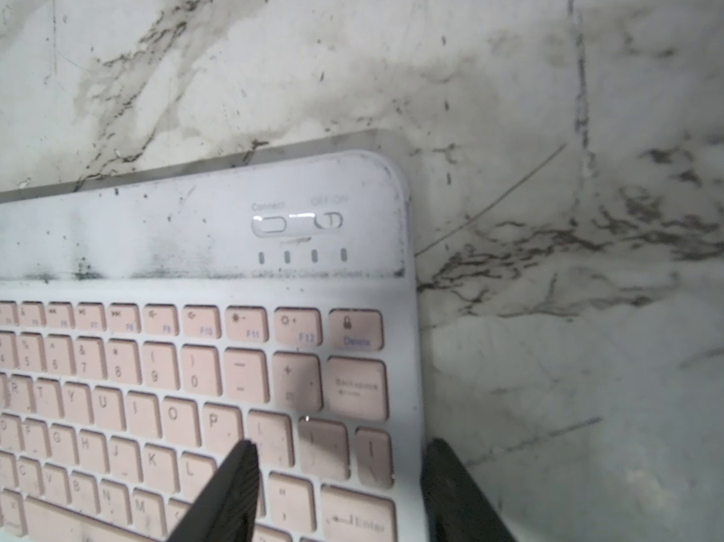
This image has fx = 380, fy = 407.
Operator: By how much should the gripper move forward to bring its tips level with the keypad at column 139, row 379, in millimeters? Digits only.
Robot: 31
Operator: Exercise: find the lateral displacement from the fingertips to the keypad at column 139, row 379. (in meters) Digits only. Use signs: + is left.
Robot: 0.066
